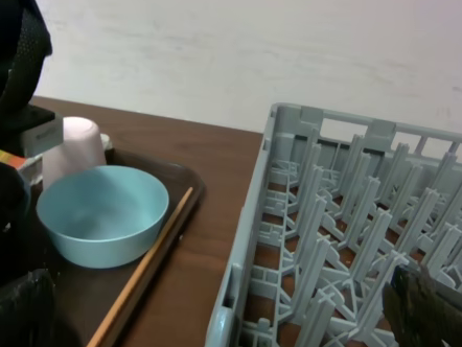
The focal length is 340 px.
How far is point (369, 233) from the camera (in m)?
0.290
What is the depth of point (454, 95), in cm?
52.9
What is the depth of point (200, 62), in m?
0.578
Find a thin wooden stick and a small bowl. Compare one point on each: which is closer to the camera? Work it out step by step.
Thin wooden stick: at (111, 316), depth ≈ 25.8 cm
Small bowl: at (102, 207), depth ≈ 37.1 cm
Compare the depths: 25.8 < 37.1
Answer: thin wooden stick
